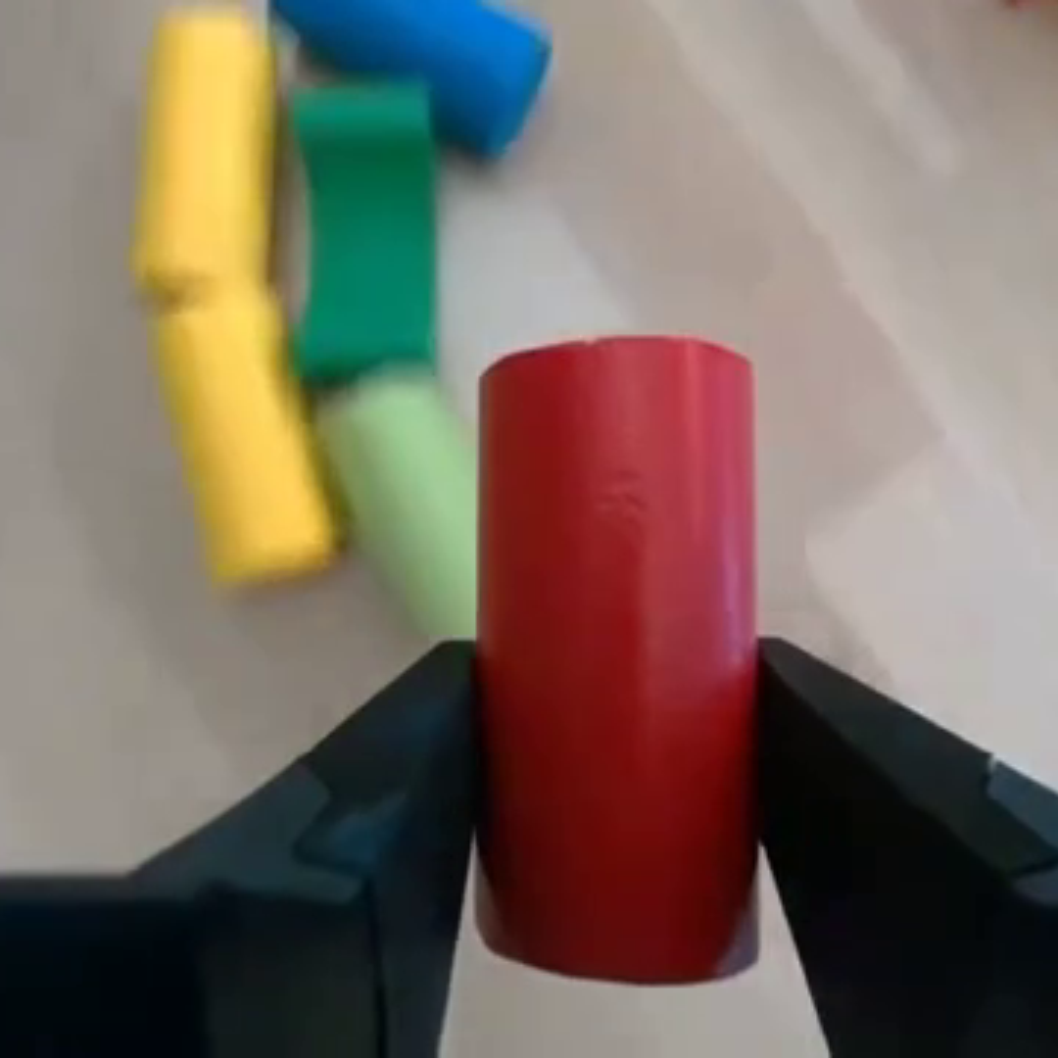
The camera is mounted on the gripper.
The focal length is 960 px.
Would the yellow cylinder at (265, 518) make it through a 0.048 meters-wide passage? Yes.
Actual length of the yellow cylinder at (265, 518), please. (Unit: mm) Approx. 63 millimeters.
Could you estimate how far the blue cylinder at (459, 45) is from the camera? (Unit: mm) Approx. 210 millimeters.
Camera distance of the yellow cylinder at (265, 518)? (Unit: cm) Approx. 20.5 centimeters.
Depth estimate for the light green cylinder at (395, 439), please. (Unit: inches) Approx. 8.1 inches.
